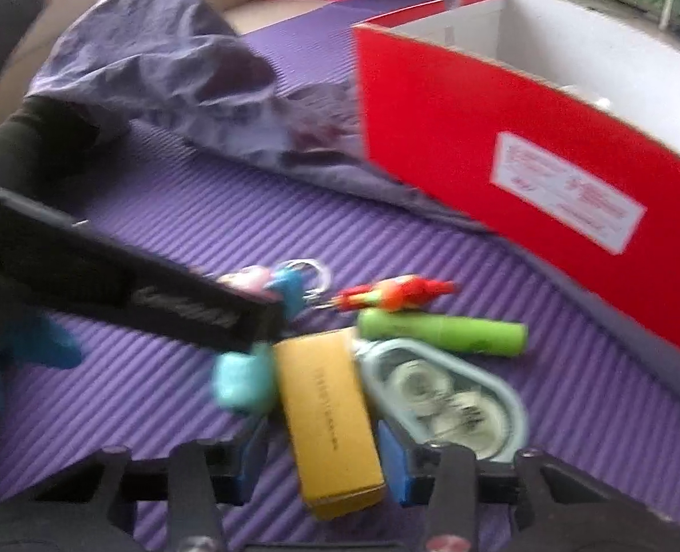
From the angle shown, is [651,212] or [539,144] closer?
[651,212]

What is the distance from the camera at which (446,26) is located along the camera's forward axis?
27.1 cm

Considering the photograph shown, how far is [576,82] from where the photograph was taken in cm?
31.4

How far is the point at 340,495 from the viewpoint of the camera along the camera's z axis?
0.382 ft

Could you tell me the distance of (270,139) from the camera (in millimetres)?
282

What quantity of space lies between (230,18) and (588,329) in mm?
847

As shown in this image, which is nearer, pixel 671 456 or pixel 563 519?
pixel 563 519

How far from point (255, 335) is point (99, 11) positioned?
0.40 meters

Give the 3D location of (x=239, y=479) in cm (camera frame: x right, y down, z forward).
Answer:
(-2.3, 4.7, 8.9)

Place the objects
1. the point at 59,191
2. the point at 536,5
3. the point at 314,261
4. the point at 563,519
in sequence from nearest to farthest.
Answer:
the point at 563,519 < the point at 314,261 < the point at 536,5 < the point at 59,191

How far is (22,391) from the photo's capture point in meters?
0.20

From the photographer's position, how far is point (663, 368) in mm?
178

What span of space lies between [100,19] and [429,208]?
365 millimetres

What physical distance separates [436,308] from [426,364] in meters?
0.04

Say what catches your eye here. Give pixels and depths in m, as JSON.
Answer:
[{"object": "yellow box", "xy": [330, 422], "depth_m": 0.132}, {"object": "green tube", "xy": [442, 329], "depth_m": 0.194}, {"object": "correction tape", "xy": [448, 392], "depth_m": 0.178}]

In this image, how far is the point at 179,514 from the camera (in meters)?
0.06

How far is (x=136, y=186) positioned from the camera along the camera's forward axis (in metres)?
0.32

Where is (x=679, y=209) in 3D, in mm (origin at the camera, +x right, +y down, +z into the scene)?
(147, -34, 141)
